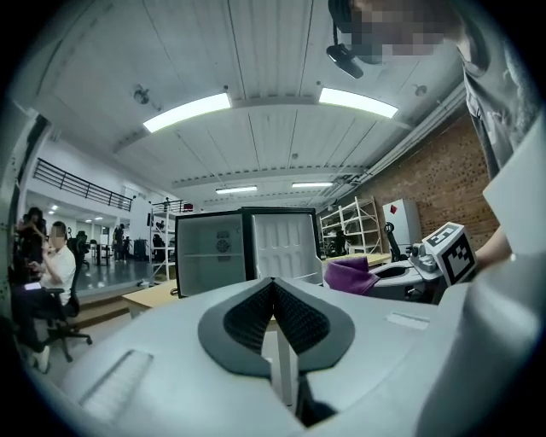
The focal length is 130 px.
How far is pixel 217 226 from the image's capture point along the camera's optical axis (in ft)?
2.534

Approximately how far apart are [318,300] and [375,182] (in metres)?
4.201

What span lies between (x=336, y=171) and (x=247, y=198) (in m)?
2.916

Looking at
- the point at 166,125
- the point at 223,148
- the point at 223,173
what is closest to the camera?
the point at 166,125

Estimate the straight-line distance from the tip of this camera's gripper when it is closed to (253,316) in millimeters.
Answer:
42

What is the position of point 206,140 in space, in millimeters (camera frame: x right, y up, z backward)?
(-1142, 1336, -1902)

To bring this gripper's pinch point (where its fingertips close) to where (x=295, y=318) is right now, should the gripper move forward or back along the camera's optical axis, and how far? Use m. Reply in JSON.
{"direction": "back", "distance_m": 0.035}

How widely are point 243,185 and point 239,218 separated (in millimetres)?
3116

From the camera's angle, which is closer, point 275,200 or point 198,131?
point 198,131

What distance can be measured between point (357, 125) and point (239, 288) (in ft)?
9.119

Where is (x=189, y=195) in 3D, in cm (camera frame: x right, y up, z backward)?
(-263.6, 71.3, -370.7)

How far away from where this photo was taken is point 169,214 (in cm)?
260.7

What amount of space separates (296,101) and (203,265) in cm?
197.4

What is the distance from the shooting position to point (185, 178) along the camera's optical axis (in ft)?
9.892

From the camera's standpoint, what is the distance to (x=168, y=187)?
3006mm

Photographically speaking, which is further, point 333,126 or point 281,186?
point 281,186

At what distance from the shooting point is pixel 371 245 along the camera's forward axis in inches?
119.74

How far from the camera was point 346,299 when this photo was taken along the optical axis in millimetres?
65

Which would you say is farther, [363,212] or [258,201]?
[258,201]

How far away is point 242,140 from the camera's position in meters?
2.064

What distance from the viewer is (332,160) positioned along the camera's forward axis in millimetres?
2852

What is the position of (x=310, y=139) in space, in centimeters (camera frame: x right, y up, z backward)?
(73.3, 145.8, -214.8)

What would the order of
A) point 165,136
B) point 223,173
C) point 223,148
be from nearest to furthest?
point 165,136, point 223,148, point 223,173

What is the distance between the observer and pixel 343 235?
3625 millimetres

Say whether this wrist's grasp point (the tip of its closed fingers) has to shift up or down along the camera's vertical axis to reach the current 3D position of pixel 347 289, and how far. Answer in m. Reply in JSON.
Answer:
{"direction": "down", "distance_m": 0.058}

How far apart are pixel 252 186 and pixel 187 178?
1.787 m

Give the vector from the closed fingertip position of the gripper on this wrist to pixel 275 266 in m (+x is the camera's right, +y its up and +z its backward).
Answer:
(0.011, -0.175, -0.460)
